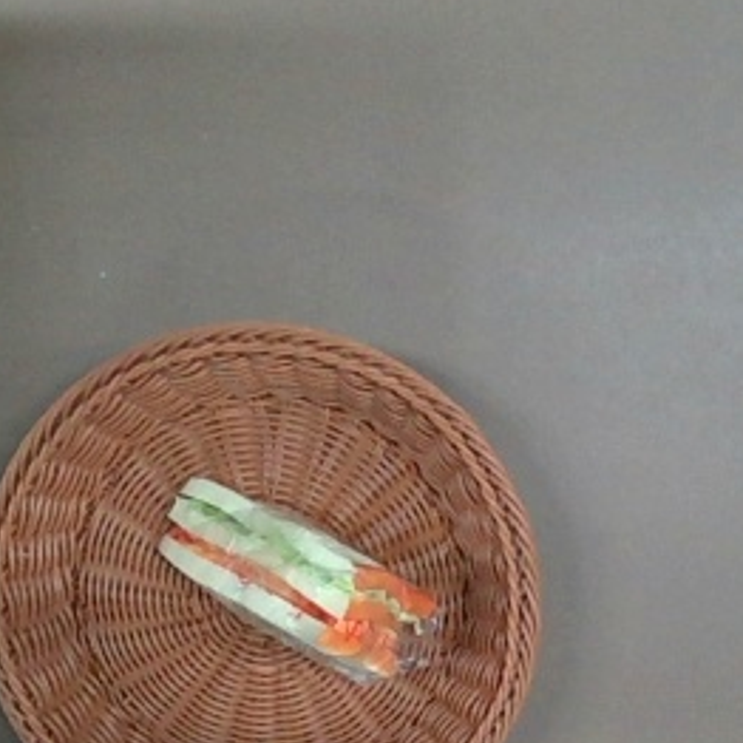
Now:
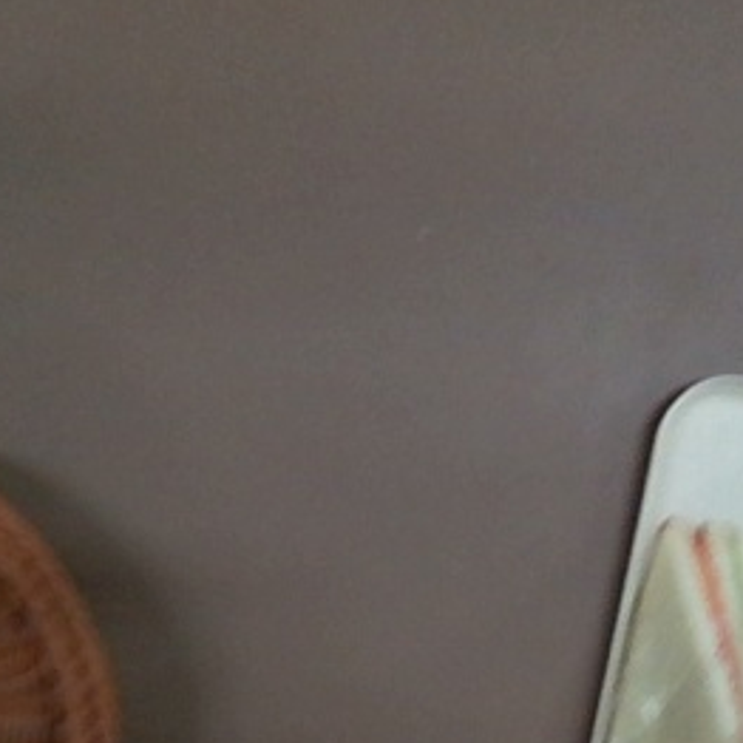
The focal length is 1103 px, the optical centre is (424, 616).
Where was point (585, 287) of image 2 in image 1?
out of view
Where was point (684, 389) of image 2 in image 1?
out of view
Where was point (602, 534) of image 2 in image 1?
out of view
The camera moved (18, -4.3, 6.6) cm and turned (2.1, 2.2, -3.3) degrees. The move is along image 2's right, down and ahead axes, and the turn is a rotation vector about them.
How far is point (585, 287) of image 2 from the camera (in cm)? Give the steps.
Same point in image 1: out of view, so can't triangulate
Estimated depth ~ 54.8 cm
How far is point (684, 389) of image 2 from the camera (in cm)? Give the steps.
Same point in image 1: out of view, so can't triangulate
Estimated depth ~ 55.7 cm
